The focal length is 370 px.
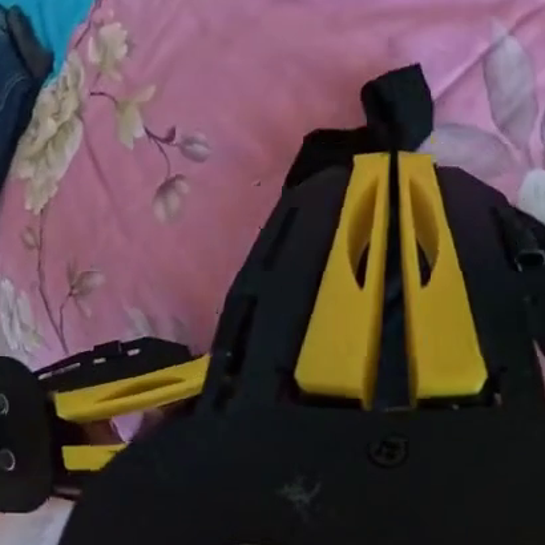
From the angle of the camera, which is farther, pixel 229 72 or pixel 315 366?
pixel 229 72

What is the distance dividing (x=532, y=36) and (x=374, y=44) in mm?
86

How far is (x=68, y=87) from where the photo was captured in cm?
34.2

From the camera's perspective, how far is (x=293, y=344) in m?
0.073

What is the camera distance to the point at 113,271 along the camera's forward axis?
30.6 cm

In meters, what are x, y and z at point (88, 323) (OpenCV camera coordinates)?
(-0.165, 0.052, 0.332)

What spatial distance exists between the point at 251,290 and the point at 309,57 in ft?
0.540

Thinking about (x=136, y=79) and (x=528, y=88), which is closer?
(x=528, y=88)

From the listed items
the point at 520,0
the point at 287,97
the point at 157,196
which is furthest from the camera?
the point at 157,196

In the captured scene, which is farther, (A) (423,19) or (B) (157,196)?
(B) (157,196)

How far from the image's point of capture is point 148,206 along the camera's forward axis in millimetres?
272

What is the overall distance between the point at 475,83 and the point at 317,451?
0.563 ft

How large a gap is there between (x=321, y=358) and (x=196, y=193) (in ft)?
0.640

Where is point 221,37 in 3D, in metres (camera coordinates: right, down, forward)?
(-0.043, -0.152, 0.222)

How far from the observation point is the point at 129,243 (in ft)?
0.951

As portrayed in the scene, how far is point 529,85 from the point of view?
129mm

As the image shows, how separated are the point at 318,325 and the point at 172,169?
0.693 ft

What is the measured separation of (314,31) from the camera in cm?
18.5

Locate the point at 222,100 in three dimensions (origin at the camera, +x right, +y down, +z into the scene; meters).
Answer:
(-0.036, -0.106, 0.225)

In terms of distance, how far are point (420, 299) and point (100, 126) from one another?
320 millimetres

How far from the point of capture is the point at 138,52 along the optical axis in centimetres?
27.0

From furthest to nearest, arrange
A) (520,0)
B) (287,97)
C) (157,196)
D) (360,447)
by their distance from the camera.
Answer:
(157,196) → (287,97) → (520,0) → (360,447)

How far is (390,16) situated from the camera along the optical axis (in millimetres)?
159
